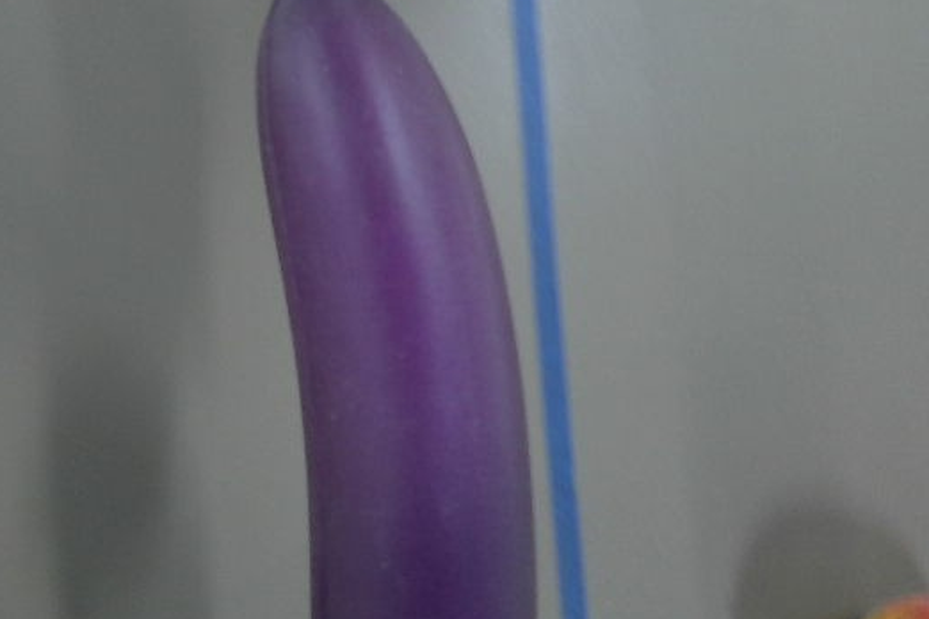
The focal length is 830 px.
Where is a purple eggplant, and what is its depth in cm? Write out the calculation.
Pixel: (392, 321)
Edge pixels: (296, 356), (511, 335)
Size in pixels = √((511 − 296)² + (356 − 335)²) = 216 px
Physical size ≈ 3.2 cm
Distance = focal length × physical size ÷ size in pixels = 830 × 3.2 ÷ 216 = 12.3 cm
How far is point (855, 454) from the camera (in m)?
0.297
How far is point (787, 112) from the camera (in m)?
0.309
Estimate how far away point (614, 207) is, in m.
0.297
